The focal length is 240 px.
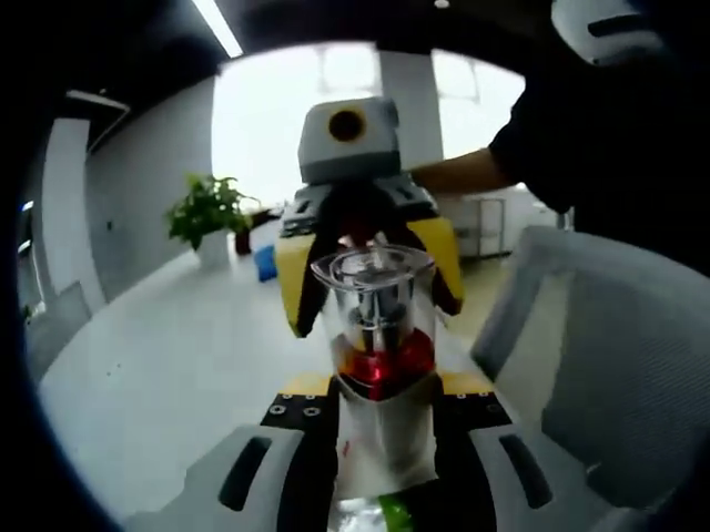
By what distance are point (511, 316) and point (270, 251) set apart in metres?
0.530

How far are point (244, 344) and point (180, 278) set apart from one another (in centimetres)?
64.4

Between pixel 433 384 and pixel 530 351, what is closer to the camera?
pixel 433 384

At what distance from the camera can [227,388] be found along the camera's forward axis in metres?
0.217

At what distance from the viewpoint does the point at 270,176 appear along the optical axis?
1.835 m

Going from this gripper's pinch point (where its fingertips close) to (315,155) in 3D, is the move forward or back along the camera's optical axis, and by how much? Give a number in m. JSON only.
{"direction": "forward", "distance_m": 0.025}

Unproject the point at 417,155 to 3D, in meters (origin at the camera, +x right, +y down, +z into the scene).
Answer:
(0.379, -1.105, 2.008)

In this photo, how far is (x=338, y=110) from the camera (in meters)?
0.135

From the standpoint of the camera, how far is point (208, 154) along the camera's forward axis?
1589 millimetres

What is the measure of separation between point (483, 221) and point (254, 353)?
246.7 centimetres

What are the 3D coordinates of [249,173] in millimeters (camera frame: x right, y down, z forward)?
(-1166, -904, 1773)

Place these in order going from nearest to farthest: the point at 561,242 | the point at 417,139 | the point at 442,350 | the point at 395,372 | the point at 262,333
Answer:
the point at 395,372, the point at 561,242, the point at 442,350, the point at 262,333, the point at 417,139

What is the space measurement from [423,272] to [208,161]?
8.109 feet

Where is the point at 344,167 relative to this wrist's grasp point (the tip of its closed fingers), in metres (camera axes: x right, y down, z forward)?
(-0.021, -0.126, 0.033)

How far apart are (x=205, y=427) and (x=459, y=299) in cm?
27.0

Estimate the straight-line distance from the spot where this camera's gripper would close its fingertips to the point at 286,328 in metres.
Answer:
0.259

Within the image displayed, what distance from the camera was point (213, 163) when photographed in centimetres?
164.7

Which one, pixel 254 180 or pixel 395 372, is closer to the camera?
pixel 395 372

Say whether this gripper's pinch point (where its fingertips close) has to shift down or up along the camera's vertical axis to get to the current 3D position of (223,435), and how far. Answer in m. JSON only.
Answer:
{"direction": "down", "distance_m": 0.110}

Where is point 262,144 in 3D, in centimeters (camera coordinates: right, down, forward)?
(-103.8, -115.8, 171.3)

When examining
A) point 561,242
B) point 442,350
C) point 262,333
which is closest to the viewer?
point 561,242

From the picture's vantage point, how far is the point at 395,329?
75 millimetres

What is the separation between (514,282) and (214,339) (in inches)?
17.06

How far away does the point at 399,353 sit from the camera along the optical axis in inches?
3.09

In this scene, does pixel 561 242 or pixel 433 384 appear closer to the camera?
pixel 433 384

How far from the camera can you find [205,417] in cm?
16.9

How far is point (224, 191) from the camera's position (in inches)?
27.16
